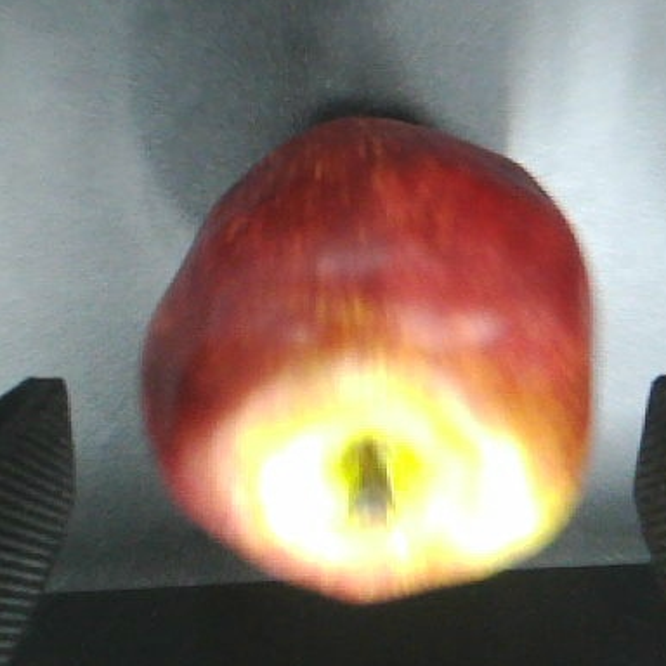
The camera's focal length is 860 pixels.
fingertips to the apple at (368, 346) under 3 centimetres?
(A) Yes
(B) No
(A)
